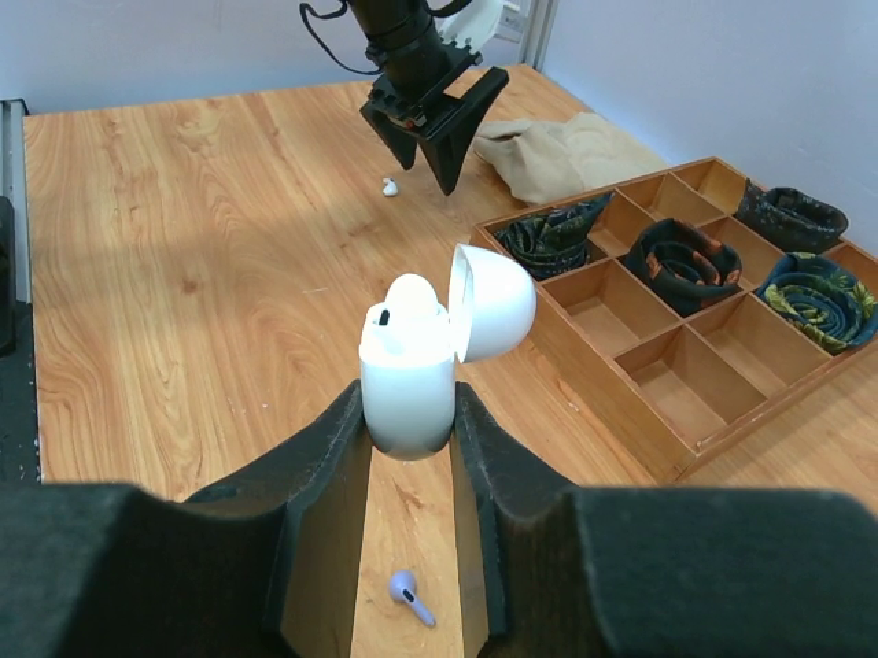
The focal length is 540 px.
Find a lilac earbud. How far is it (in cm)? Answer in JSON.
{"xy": [404, 588], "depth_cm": 29.8}
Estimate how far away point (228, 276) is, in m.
0.465
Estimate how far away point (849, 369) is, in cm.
47.5
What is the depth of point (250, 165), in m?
0.585
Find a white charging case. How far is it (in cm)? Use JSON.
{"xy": [409, 352], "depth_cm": 11.1}
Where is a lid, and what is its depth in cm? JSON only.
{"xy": [491, 291], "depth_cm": 11.3}
